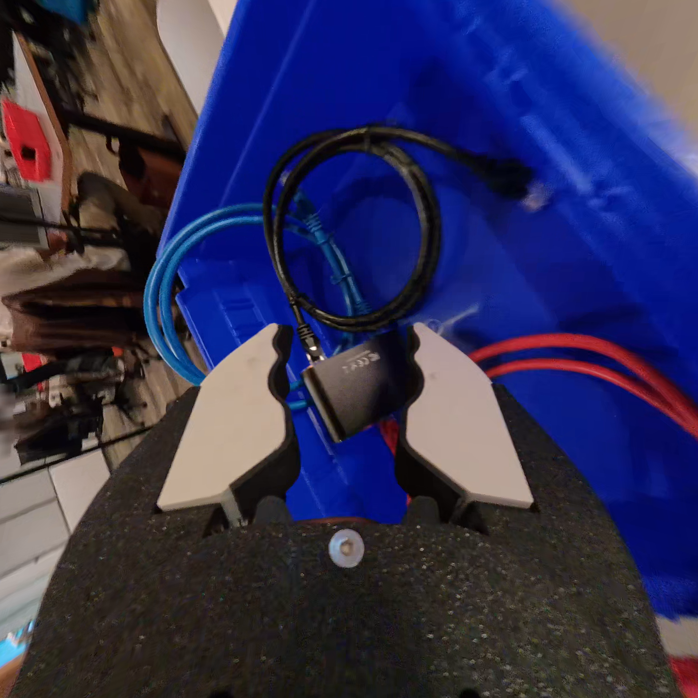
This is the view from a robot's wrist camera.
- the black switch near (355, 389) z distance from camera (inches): 7.4
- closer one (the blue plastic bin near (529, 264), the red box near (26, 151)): blue plastic bin
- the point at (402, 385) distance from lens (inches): 7.6
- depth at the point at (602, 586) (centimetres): 4.9
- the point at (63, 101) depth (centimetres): 289.9
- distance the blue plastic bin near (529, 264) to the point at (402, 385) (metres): 0.100
